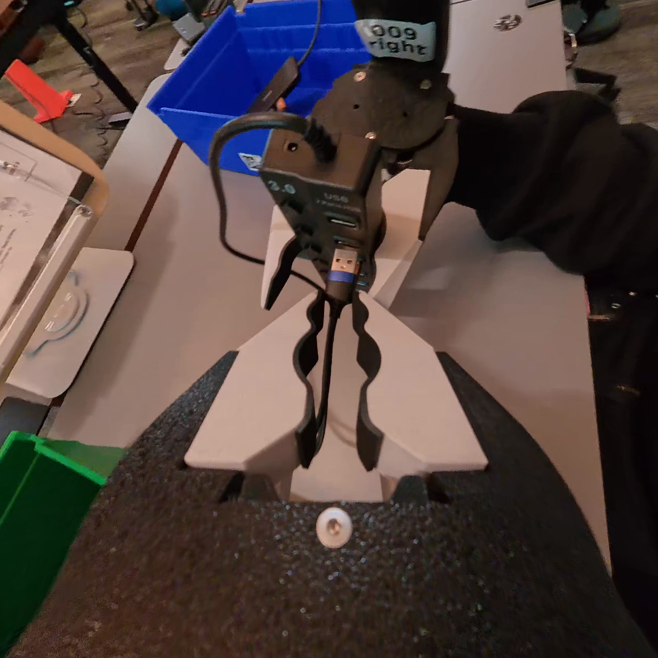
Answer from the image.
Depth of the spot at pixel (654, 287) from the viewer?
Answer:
10.1 inches.
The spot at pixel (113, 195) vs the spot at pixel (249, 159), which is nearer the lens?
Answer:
The spot at pixel (249, 159).
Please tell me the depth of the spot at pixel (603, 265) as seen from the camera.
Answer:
9.6 inches.
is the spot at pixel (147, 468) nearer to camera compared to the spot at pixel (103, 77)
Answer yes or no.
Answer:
Yes.
